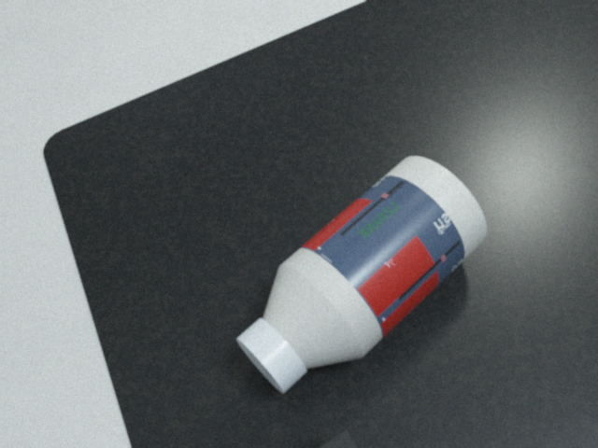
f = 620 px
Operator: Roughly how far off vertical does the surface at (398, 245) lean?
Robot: about 64°
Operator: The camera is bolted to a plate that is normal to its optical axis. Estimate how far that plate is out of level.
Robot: about 33°
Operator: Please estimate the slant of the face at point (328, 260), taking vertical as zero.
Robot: about 82°
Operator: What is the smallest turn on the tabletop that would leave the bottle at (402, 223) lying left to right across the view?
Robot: about 42°
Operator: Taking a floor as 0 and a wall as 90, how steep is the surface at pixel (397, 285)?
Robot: about 51°
